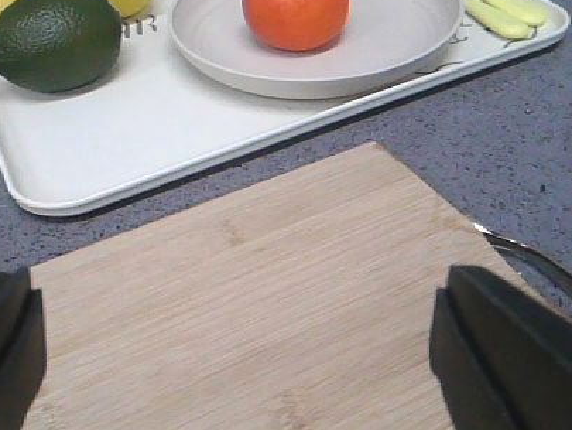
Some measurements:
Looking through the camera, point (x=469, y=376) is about 10.7 cm away.
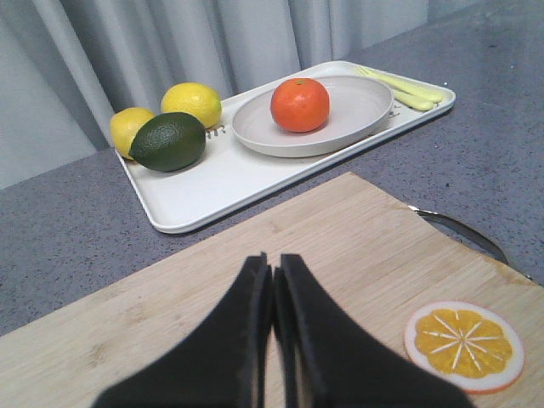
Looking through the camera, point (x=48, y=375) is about 26.4 cm away.
